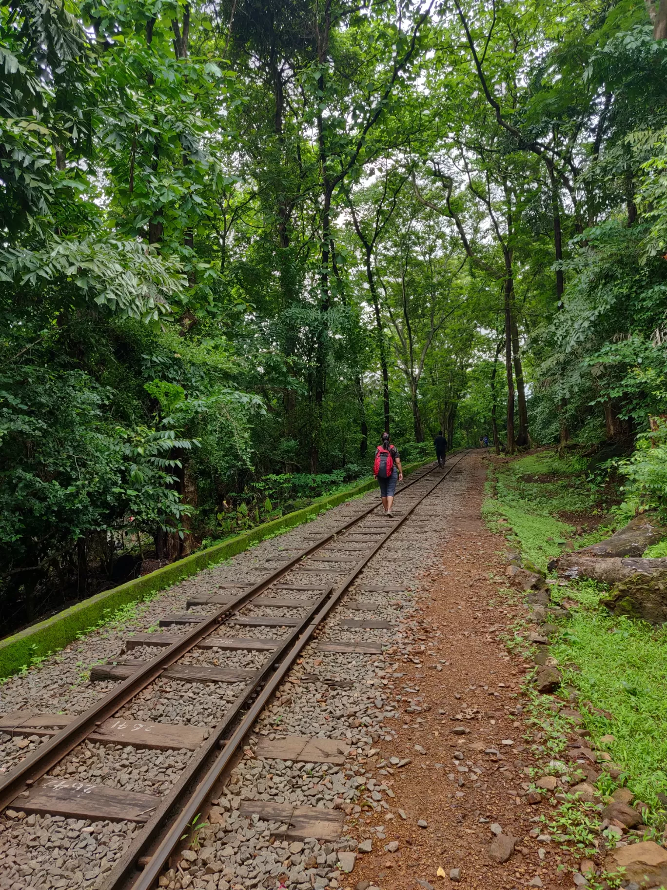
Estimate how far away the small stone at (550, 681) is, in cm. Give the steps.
Endpoints: (546, 665), (546, 693)
Real size ≈ 23.5 cm
Size in the image = 693 − 665 = 28 px
Focal length ≈ 460 px
Distance = focal length × real size ÷ size in the image = 460 × 23.5 ÷ 28 = 386.1 cm
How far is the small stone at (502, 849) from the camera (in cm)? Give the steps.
Endpoints: (508, 835), (495, 861)
Real size ≈ 15.8 cm
Size in the image = √((508 − 495)² + (861 − 835)²) = 29 px
Distance = focal length × real size ÷ size in the image = 460 × 15.8 ÷ 29 = 250.6 cm
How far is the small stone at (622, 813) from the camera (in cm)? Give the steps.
Endpoints: (604, 808), (643, 822)
Real size ≈ 23.2 cm
Size in the image = √((643 − 604)² + (822 − 808)²) = 41 px
Distance = focal length × real size ÷ size in the image = 460 × 23.2 ÷ 41 = 260.3 cm
